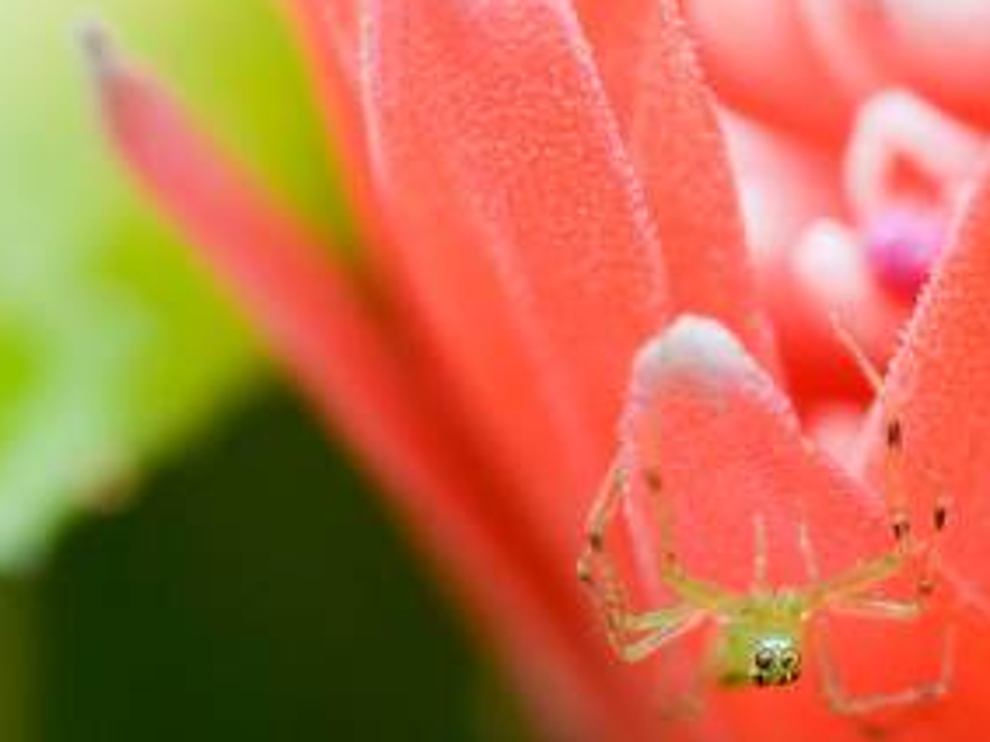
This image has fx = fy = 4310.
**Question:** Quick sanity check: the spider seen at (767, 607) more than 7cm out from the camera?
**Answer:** Yes.

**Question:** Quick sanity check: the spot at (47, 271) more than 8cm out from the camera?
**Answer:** Yes.

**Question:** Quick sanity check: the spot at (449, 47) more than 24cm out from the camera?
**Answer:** No.

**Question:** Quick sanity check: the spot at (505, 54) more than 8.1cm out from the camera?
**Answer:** Yes.

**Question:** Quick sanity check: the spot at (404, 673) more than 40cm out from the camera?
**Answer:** No.

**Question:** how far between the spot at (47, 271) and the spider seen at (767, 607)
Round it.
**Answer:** About 0.03m.

